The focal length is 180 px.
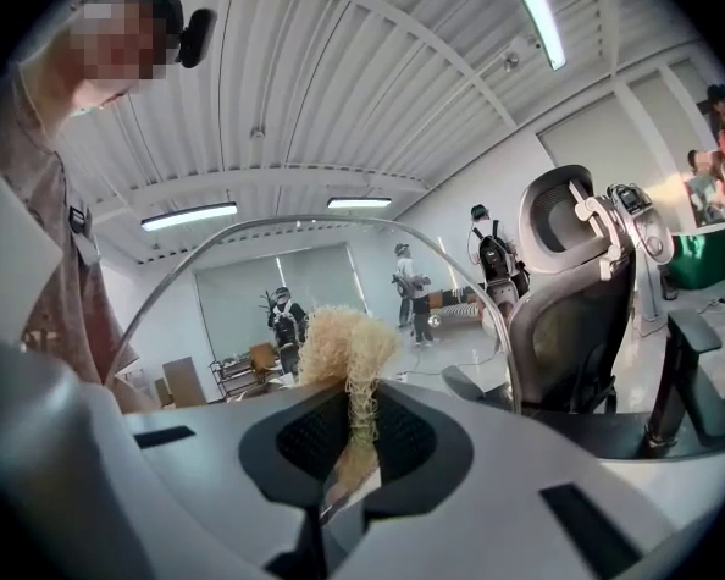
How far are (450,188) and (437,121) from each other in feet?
4.80

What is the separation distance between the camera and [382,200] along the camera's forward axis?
9.806ft

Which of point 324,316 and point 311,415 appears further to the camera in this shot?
point 324,316

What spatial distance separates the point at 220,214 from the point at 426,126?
2826mm

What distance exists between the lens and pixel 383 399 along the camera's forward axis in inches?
3.50

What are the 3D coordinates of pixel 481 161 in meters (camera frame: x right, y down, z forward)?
(2.002, -2.163, 2.390)

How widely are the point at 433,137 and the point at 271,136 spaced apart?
2.14 m

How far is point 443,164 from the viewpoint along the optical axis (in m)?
2.79

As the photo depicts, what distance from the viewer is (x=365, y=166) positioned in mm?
2466

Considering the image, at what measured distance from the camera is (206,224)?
2.37 metres

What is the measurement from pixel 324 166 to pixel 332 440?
2.80 meters

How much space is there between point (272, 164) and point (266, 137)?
0.42 meters

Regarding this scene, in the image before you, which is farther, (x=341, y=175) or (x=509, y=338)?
(x=341, y=175)

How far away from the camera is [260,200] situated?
243.8cm

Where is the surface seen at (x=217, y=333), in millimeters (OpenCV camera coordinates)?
(-2728, 835, 2921)

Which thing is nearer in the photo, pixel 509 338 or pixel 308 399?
pixel 308 399

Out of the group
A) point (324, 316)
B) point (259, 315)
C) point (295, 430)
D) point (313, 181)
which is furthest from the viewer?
point (259, 315)

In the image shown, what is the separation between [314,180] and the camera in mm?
2199

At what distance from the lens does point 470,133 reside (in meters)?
2.03

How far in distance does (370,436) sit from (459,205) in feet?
12.45

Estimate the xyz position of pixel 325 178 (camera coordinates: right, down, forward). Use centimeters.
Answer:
(-51.5, -152.4, 227.5)

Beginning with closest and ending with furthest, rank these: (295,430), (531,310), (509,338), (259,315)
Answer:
(295,430) < (531,310) < (509,338) < (259,315)

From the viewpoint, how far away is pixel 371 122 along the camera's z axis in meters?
1.66
